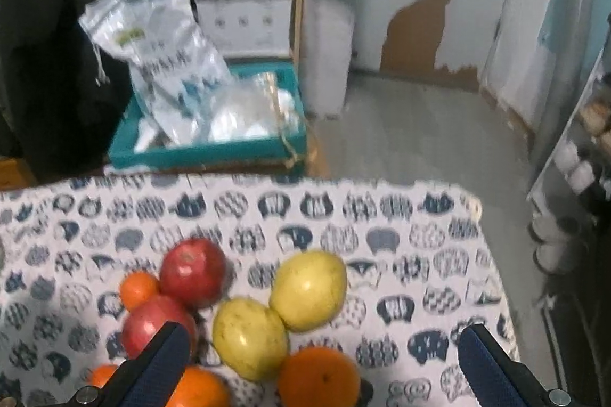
Would the yellow fruit at x=310, y=286 make it through a 3.4 cm-wide passage? Return a boolean.
false
Is the teal crate or the yellow fruit at x=310, y=286 the nearer one?
the yellow fruit
